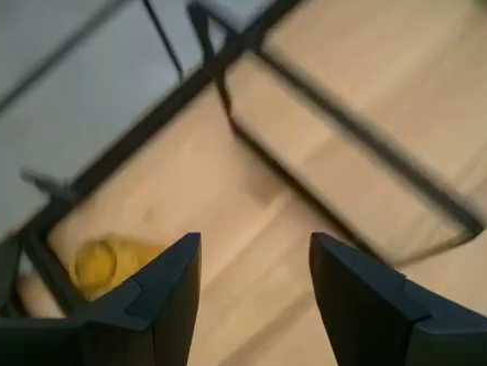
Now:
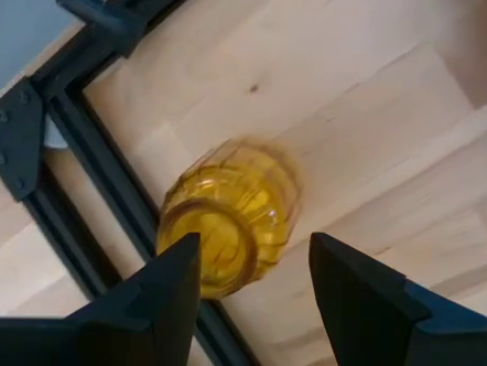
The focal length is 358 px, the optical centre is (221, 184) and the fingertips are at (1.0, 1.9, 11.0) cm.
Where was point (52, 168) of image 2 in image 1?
[19, 289]
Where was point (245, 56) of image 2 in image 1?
[139, 202]
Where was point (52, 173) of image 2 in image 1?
[20, 294]
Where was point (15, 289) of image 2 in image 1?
out of view
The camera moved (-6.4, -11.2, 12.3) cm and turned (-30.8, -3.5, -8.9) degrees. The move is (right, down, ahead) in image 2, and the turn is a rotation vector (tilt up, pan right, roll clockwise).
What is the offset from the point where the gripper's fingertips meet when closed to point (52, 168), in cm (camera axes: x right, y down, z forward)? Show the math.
In image 1: (19, 289)
Lens distortion: small
Corrected for the turn = (19, 289) rotated by (30.8, 3.5, 8.9) degrees = (46, 61)
Parallax in y = 61 - 168 = -107 px
Pixels from centre = 61 - 184 = -123 px
Depth = (focal length * move down - pixels from centre * move ahead) / parallax = (358 * (-11.2) - (-123) * 12.3) / (-107) = (-4009.6 - (-1512.9)) / (-107) = -2496.7 / (-107) = 23.3 cm
Right of the camera = (x - centre x) * depth / focal length = (52 - 221) * 23.3 / 358 = -11.0 cm
Down from the camera = (y - centre y) * depth / focal length = (168 - 184) * 23.3 / 358 = -1.0 cm
From the fingertips = (right, down, depth) - fingertips = (-11.0, -1.0, 23.3) - (1.0, 1.9, 11.0) = (-12.0, -2.9, 12.3) cm
Would the fingertips close on that exact spot? no
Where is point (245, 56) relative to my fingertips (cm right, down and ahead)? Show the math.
In image 1: (139, 202)
Lens distortion: small
Corrected for the turn = (139, 202) rotated by (30.8, 3.5, 8.9) degrees = (167, -18)
Parallax in x = 167 - 245 = -78 px
Pixels from centre = 167 - 221 = -54 px
Depth = (focal length * move right - pixels from centre * move ahead) / parallax = (358 * (-6.4) - (-54) * 12.3) / (-78) = (-2291.2 - (-664.2)) / (-78) = -1627 / (-78) = 20.9 cm
Right of the camera = (x - centre x) * depth / focal length = (245 - 221) * 20.9 / 358 = 1.4 cm
Down from the camera = (y - centre y) * depth / focal length = (56 - 184) * 20.9 / 358 = -7.5 cm
From the fingertips = (right, down, depth) - fingertips = (1.4, -7.5, 20.9) - (1.0, 1.9, 11.0) = (0.4, -9.4, 9.9) cm
Would the fingertips close on that exact spot? no
